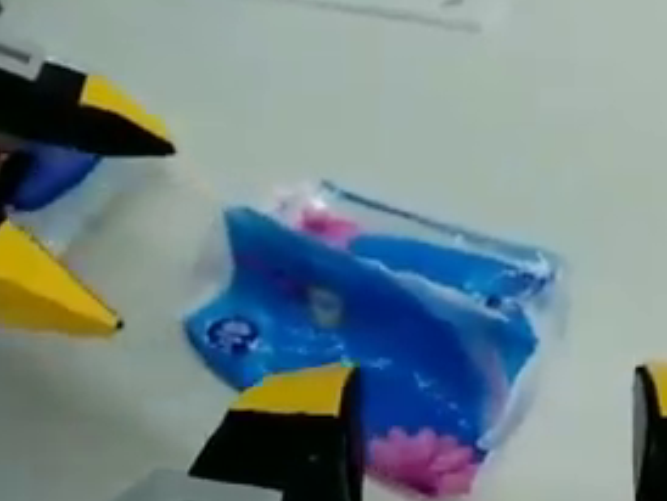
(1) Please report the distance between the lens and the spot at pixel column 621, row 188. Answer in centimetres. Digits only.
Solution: 21.9
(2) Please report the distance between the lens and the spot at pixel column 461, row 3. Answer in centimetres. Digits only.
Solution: 35.6
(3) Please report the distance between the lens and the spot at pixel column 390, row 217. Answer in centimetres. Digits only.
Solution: 24.3
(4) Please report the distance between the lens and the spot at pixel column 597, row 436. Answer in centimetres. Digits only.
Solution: 15.9
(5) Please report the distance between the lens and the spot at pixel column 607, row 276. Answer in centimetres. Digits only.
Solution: 19.6
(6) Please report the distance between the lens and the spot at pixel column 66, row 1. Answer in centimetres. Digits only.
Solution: 58.2
